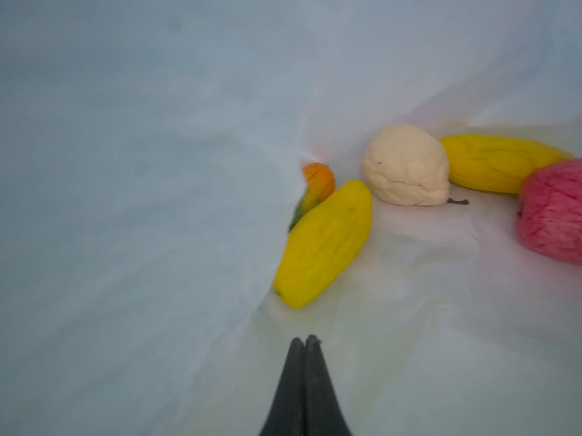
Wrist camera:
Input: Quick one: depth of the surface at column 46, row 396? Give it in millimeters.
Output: 226 millimeters
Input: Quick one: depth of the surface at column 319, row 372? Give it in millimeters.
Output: 73 millimeters
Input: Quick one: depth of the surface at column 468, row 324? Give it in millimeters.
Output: 175 millimeters
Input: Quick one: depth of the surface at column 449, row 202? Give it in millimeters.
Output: 240 millimeters
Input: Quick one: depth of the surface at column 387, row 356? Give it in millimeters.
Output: 176 millimeters
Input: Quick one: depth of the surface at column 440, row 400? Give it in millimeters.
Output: 154 millimeters
